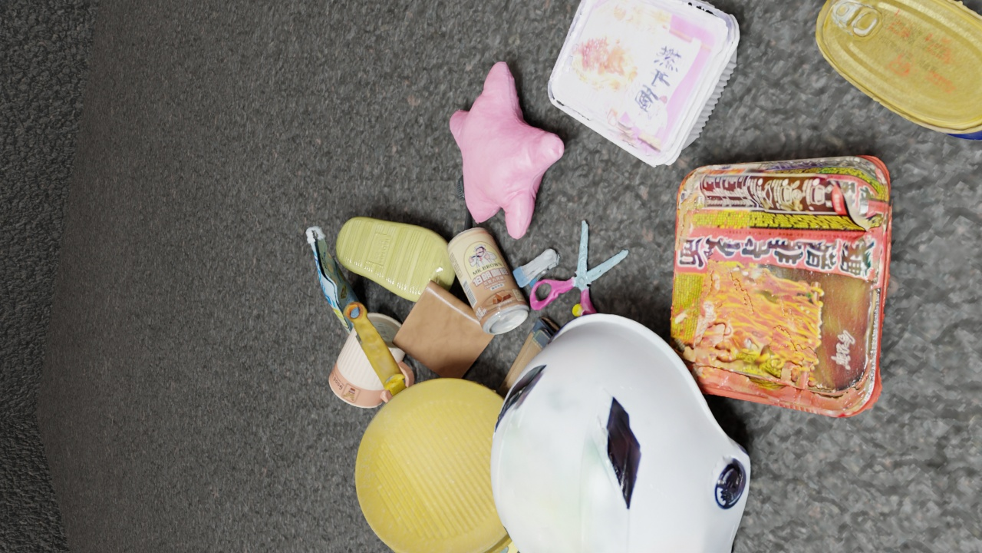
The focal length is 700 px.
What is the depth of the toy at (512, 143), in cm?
79.2
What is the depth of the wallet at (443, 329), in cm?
85.9
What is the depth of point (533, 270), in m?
0.765
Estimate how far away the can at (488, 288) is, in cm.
81.0
